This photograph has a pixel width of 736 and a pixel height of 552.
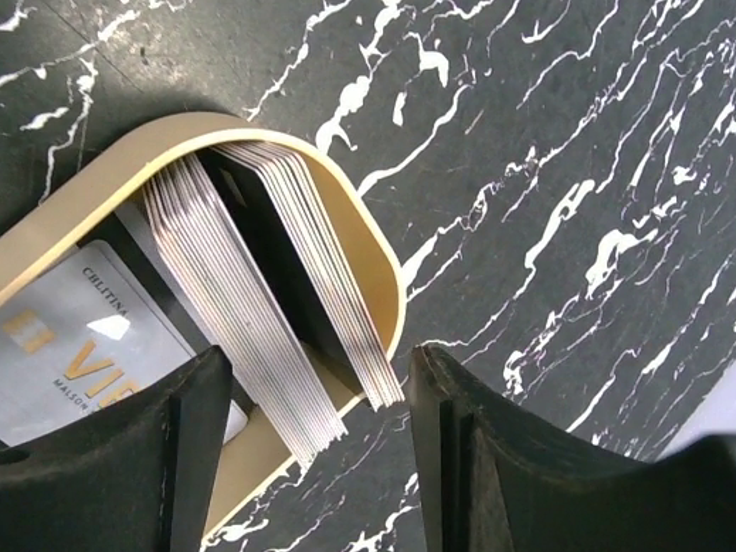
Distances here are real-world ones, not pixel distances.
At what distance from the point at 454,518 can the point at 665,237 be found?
289mm

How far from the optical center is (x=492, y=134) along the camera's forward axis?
227 millimetres

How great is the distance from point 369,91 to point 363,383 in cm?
9.9

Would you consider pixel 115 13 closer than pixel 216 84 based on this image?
Yes

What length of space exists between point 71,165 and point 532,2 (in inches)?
6.76

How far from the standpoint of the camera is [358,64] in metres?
0.185

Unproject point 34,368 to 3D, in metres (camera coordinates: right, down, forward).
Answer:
(-0.091, 0.025, 0.148)

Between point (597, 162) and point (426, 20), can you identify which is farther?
point (597, 162)

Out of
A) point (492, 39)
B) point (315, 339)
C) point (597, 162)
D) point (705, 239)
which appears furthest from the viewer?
point (705, 239)

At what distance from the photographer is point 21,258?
0.395 ft

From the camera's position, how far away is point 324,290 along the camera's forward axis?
137mm

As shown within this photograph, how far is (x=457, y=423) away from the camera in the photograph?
91 millimetres

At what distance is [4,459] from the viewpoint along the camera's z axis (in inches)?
2.73

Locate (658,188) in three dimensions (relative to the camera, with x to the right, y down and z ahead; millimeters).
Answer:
(156, -47, 304)

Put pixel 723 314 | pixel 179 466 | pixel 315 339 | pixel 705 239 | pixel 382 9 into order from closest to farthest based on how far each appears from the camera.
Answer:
1. pixel 179 466
2. pixel 315 339
3. pixel 382 9
4. pixel 705 239
5. pixel 723 314

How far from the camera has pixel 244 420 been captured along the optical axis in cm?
19.3

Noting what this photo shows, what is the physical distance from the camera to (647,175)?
0.294 metres

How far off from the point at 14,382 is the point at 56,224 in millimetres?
53

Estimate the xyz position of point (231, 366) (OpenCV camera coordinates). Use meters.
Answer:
(-0.034, 0.023, 0.139)

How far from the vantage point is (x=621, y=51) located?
0.815 ft

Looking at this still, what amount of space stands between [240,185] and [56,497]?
0.294ft

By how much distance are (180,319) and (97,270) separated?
0.030m

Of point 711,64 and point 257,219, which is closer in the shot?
point 257,219
